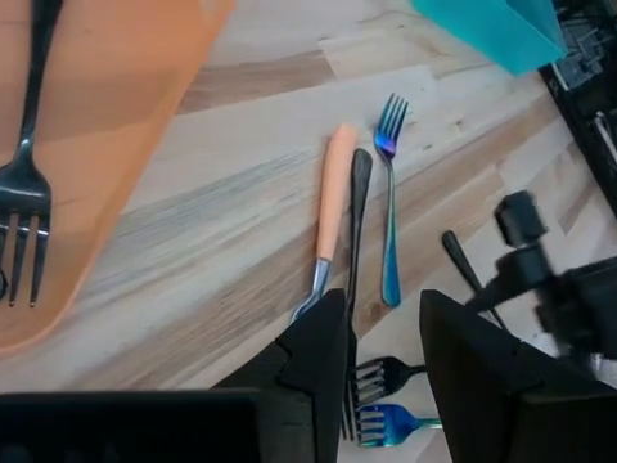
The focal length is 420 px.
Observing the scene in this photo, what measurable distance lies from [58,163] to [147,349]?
97mm

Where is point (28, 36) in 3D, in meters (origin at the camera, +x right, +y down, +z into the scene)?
(-0.137, -0.096, 0.218)

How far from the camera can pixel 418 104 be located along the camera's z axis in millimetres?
402

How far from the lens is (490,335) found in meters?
0.075

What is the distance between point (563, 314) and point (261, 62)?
26.9cm

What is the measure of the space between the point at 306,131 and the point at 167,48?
0.337 ft

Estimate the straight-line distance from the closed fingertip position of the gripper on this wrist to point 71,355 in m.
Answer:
0.147

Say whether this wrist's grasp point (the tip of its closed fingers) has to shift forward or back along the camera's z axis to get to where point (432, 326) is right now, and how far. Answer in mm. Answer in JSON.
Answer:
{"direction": "back", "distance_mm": 17}

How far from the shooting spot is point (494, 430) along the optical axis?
6.3cm

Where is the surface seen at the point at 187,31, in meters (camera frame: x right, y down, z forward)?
(-0.077, -0.127, 0.273)

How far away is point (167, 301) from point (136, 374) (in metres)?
0.036

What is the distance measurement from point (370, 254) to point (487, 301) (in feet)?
0.293

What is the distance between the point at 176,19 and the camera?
0.271m

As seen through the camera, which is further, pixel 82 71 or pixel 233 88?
pixel 233 88

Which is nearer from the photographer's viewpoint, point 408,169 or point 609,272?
point 609,272

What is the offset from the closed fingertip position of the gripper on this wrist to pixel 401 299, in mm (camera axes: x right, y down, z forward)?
(50, 30, 199)

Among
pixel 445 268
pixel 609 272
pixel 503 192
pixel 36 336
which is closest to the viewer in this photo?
pixel 36 336

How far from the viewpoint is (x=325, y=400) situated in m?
0.067

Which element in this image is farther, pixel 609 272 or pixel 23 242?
pixel 609 272

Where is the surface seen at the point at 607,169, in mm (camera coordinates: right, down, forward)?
(490, -103, 636)

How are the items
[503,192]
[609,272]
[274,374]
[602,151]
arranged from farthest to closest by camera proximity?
1. [602,151]
2. [503,192]
3. [609,272]
4. [274,374]

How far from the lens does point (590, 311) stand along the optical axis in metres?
0.225

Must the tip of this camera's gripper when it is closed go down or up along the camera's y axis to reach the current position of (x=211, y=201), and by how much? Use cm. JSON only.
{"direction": "up", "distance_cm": 3.7}

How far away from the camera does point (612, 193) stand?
2.106 ft

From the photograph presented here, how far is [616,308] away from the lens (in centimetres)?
21.1

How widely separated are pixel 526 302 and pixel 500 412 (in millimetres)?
394

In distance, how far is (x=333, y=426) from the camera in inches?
3.05
